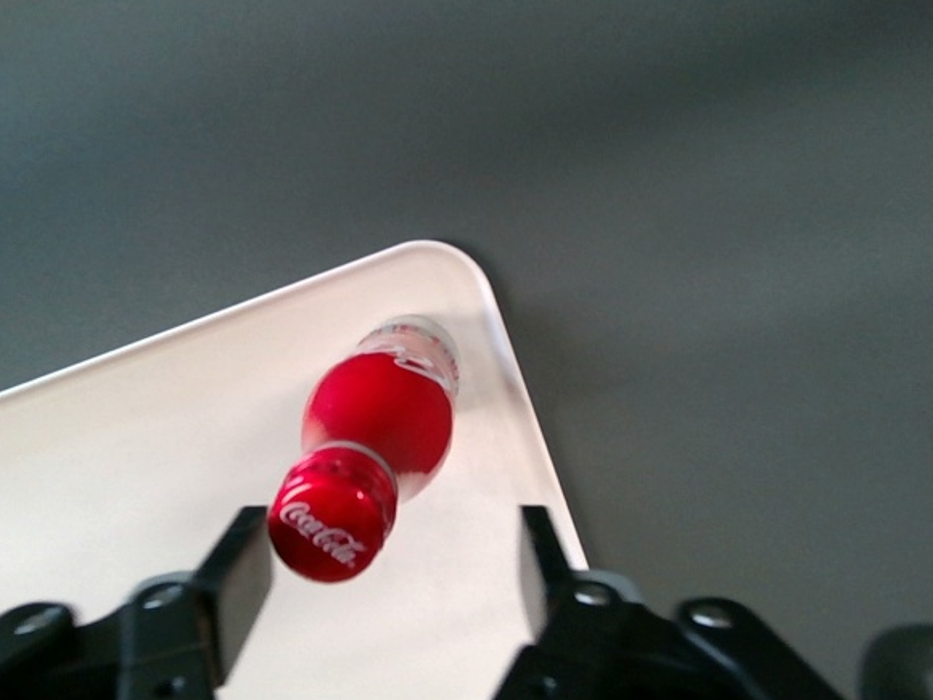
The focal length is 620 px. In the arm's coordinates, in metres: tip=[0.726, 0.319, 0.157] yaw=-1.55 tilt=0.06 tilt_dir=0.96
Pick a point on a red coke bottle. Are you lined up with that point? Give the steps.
Red coke bottle: pixel (383, 411)
Going straight down, the gripper lands at: (386, 532)
Gap right in the picture ≈ -0.004 m
Gap up in the picture ≈ 0.024 m
Picture right, in the arm's axes = (cos(yaw), sin(yaw)) = (cos(-1.55), sin(-1.55)) = (0.021, -1.000)
Picture up, in the arm's axes = (-sin(yaw), cos(yaw)) = (1.000, 0.021)
Move = gap right × picture right + gap up × picture up = -0.004 × (0.021, -1.000) + 0.024 × (1.000, 0.021) = (0.024, 0.005) m
New position = tip + move = (0.726, 0.319) + (0.024, 0.005) = (0.750, 0.324) m
Distance to move = √(0.024² + 0.005²) = 0.025 m
Lined up (within 0.02 m)? 0.025 ≥ 0.02, so no
